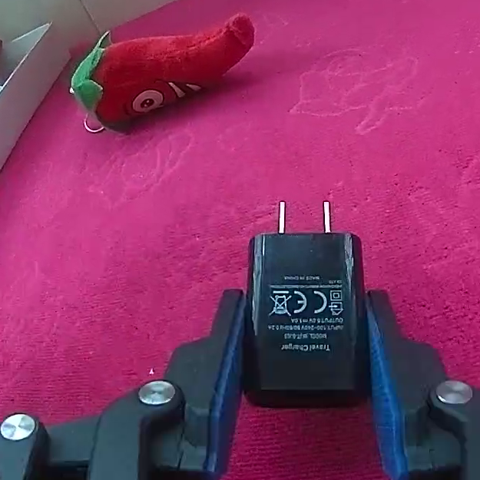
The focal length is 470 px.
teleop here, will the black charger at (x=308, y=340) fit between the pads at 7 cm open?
yes

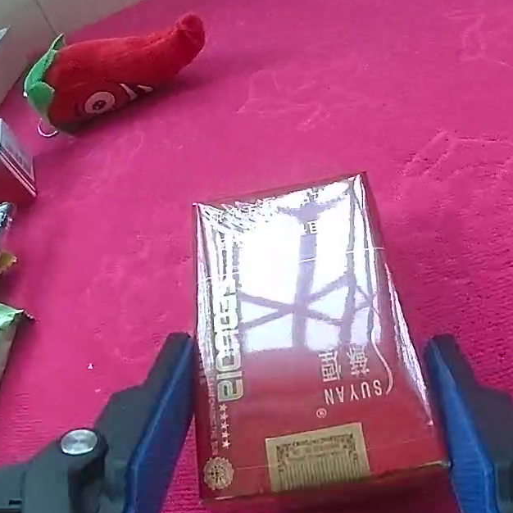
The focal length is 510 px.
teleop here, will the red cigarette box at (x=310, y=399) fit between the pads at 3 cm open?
no

